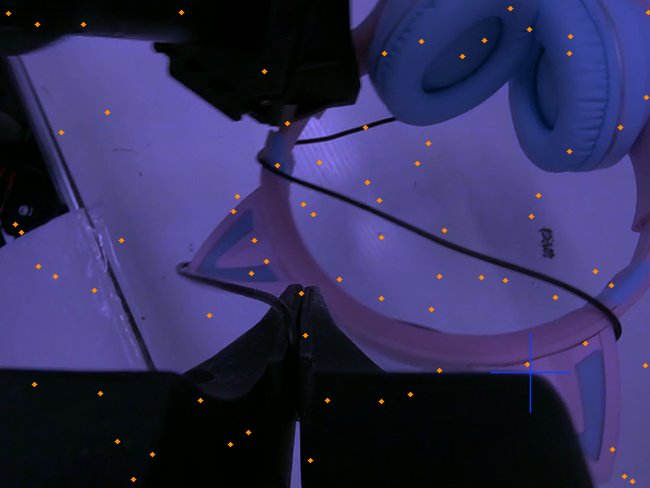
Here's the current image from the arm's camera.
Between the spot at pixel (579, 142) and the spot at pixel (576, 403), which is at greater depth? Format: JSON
{"value": "spot at pixel (579, 142)"}
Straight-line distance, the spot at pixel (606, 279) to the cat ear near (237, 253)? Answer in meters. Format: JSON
{"value_m": 0.353}
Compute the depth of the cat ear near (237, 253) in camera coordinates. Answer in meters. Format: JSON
{"value_m": 0.200}
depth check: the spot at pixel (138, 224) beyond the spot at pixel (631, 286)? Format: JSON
{"value": true}
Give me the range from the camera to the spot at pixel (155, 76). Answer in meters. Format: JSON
{"value_m": 0.458}
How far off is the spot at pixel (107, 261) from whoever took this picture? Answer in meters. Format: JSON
{"value_m": 0.445}
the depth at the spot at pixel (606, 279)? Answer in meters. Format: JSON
{"value_m": 0.396}
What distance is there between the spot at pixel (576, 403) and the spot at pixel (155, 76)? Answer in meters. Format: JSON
{"value_m": 0.464}
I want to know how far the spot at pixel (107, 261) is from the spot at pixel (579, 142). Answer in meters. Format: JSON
{"value_m": 0.421}
